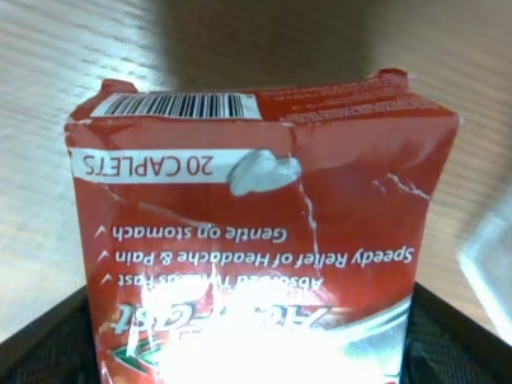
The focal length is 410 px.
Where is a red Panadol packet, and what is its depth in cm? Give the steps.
Position in the image: (254, 191)
Edge pixels: (80, 229), (423, 225)
Apparent size = √((423 − 80)² + (229 − 225)²) = 343 px
Physical size ≈ 6.0 cm
Distance = focal length × physical size ÷ apparent size = 410 × 6.0 ÷ 343 = 7.2 cm
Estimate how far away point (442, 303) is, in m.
0.079
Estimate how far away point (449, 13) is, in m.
0.134
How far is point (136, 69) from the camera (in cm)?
13.9
